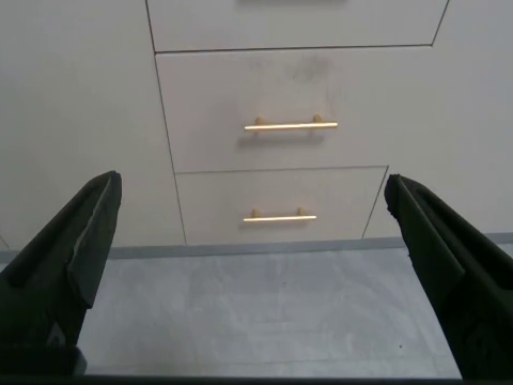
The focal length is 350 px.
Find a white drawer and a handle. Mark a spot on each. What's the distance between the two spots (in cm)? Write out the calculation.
White drawer: at (223, 87), depth: about 55.7 cm
Handle: at (319, 124), depth: about 60.7 cm
Difference in the image plane: about 17.1 cm
Depth difference = 60.7 - 55.7 = 5.0 cm
Total distance = sqrt(difference in the image plane^2 + depth difference^2) = sqrt(17.1^2 + 5.0^2) = 17.8 cm
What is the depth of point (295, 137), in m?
0.64
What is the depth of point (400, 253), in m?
0.85
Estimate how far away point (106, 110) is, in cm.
57.2
